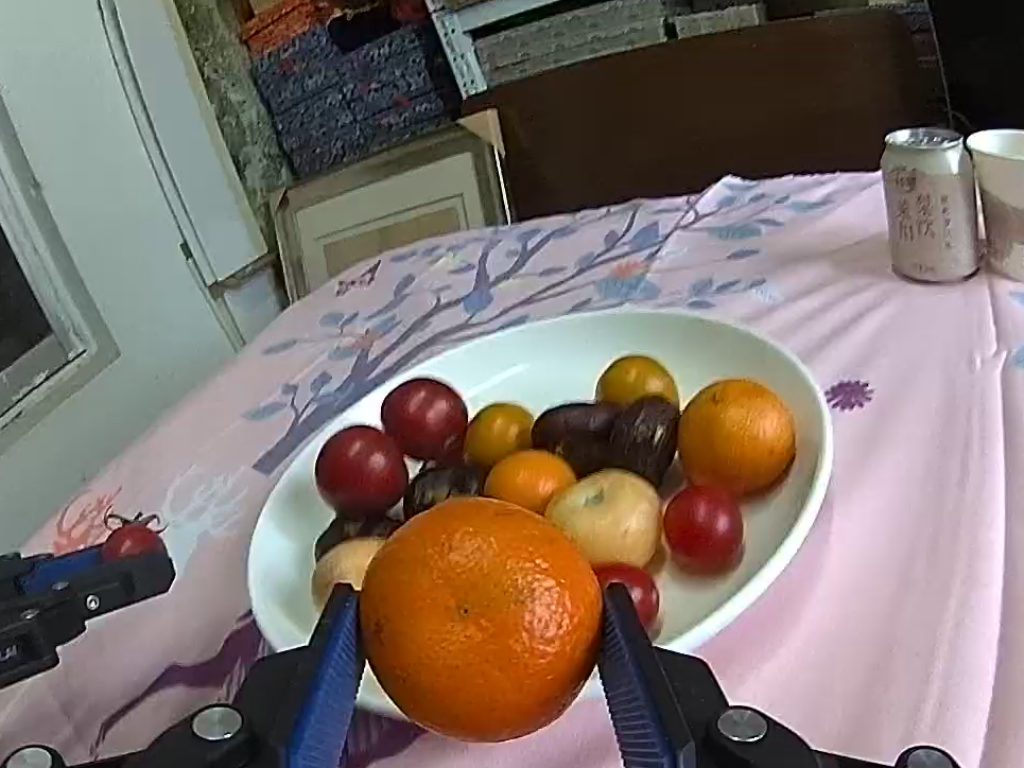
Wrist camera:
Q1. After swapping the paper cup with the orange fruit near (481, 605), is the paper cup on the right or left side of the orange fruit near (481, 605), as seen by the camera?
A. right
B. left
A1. B. left

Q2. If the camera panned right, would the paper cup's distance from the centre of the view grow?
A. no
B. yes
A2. A. no

